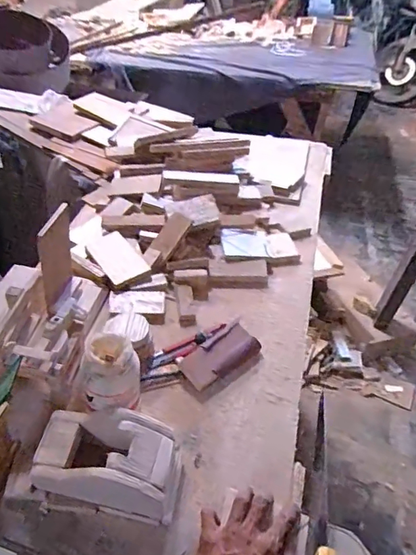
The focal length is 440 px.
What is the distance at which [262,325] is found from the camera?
78.0cm

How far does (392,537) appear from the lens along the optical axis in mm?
1449

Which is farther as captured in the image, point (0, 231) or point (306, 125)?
point (306, 125)

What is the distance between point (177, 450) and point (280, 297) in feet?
1.174

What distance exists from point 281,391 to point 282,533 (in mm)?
220

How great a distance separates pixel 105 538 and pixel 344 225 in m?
2.557

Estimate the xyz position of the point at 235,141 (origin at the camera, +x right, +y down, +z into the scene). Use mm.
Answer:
(55, -314, 1076)

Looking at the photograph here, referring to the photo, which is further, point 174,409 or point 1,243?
point 1,243

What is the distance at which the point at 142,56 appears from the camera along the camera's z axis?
2.456 meters

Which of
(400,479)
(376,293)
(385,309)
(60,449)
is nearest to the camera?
(60,449)

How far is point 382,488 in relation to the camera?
1544mm

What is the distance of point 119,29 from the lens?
245.8 centimetres

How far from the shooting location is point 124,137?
1142 mm

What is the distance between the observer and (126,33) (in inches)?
97.51

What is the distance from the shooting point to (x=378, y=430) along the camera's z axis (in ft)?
5.697

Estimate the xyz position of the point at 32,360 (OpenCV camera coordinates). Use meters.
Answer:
(-0.232, 0.109, 0.549)

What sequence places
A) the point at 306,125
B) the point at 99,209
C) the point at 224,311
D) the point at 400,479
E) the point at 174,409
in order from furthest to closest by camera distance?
the point at 306,125 → the point at 400,479 → the point at 99,209 → the point at 224,311 → the point at 174,409

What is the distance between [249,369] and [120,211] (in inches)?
18.18

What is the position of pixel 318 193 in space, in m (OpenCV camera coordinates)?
(0.247, -0.193, 1.111)

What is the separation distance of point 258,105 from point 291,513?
7.156ft

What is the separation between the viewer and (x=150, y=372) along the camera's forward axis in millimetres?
683

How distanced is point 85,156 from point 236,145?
1.230 ft

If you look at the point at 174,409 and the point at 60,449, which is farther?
the point at 174,409
